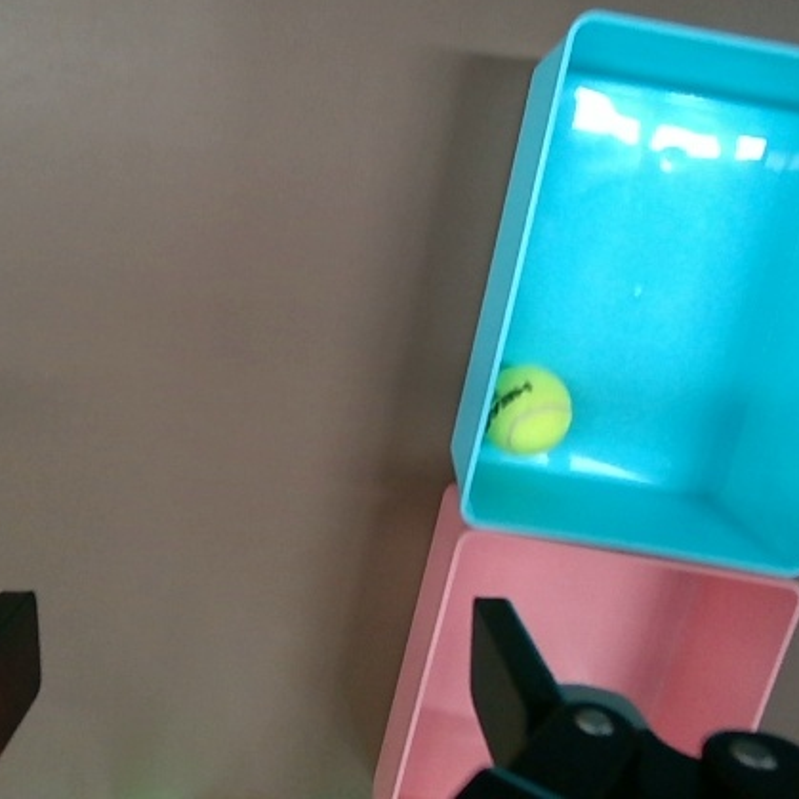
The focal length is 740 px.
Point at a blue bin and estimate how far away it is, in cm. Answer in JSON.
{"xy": [706, 245], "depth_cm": 54.1}
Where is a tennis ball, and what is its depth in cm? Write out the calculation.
Position in the image: (531, 407)
Endpoints: (530, 367), (530, 452)
Size in pixels = 452 - 367 = 85 px
Physical size: about 6.0 cm
Depth = focal length * physical size / size in pixels = 740 * 6.0 / 85 = 52.2 cm
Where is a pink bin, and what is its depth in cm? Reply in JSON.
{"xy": [683, 637], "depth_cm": 60.1}
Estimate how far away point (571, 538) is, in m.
0.484
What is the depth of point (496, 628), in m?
0.132
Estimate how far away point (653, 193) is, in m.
0.534
